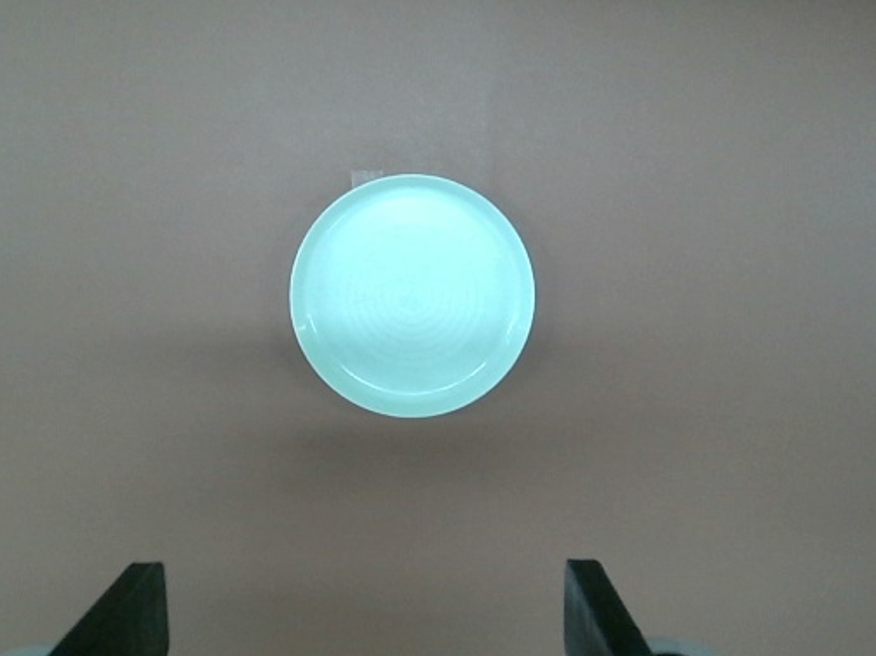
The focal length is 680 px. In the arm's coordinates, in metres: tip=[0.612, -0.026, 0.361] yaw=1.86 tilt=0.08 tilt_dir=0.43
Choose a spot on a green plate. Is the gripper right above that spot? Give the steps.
Green plate: at (413, 294)
Spot straight below the gripper: (389, 323)
Error right in the picture ≈ 0.019 m
Error up in the picture ≈ 0.021 m
Picture right, in the arm's axes = (cos(yaw), sin(yaw)) = (cos(1.86), sin(1.86)) = (-0.285, 0.958)
Picture up, in the arm's axes = (-sin(yaw), cos(yaw)) = (-0.958, -0.285)
Move = error right * picture right + error up * picture up = 0.019 * (-0.285, 0.958) + 0.021 * (-0.958, -0.285) = (-0.026, 0.012) m
Goal = tip + move = (0.612, -0.026) + (-0.026, 0.012) = (0.586, -0.014) m
Distance to move = sqrt((-0.026)^2 + 0.012^2) = 0.029 m
Lined up (within 0.02 m)? 0.029 >= 0.02, so no
